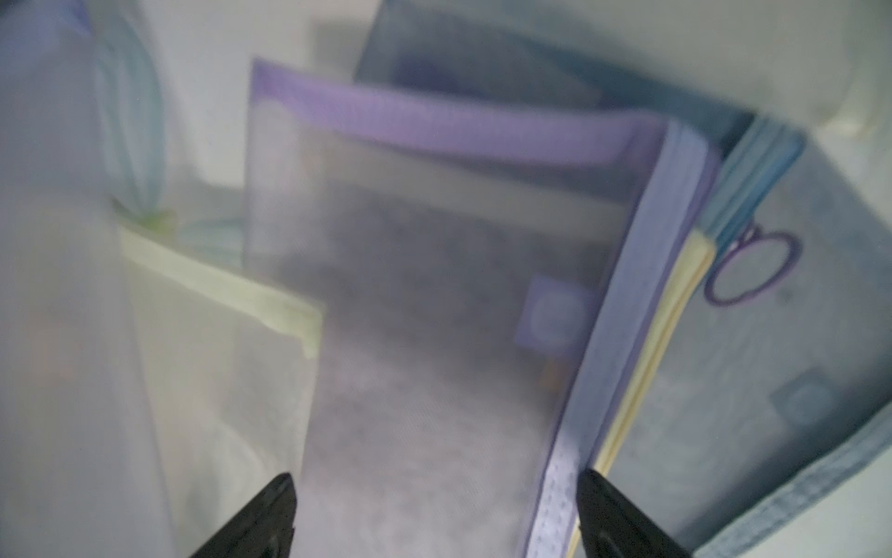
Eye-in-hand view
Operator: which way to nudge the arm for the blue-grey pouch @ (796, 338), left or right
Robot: Right, judging by the image.
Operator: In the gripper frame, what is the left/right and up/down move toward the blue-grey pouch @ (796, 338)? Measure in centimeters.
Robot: The alignment correction needed for the blue-grey pouch @ (796, 338) in the gripper frame is 12.7 centimetres right and 2.7 centimetres up.
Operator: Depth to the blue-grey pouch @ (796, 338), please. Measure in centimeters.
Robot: The camera is 11.0 centimetres from the blue-grey pouch @ (796, 338).
